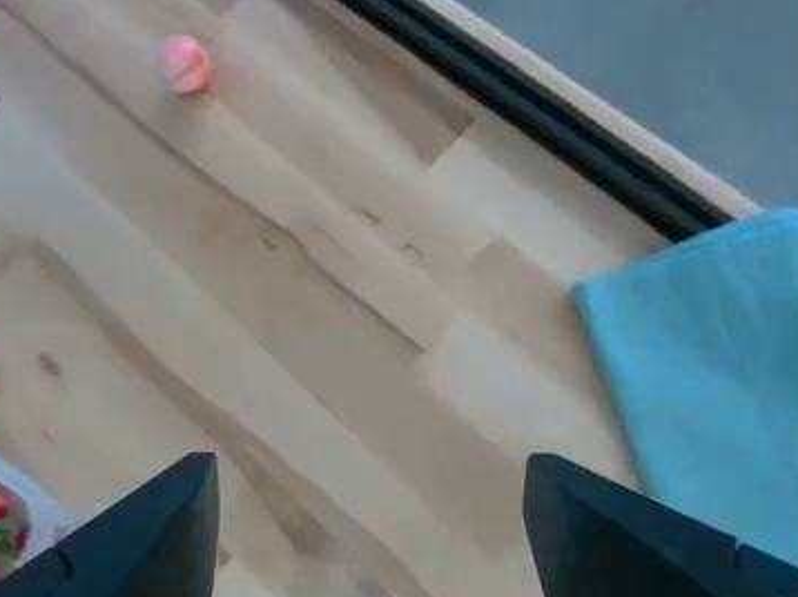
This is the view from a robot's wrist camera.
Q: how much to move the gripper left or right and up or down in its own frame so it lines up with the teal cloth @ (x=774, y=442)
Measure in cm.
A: The gripper should go 20.2 cm right and 10.0 cm down.
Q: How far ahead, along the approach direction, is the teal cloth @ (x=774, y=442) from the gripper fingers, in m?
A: Something like 0.208 m.
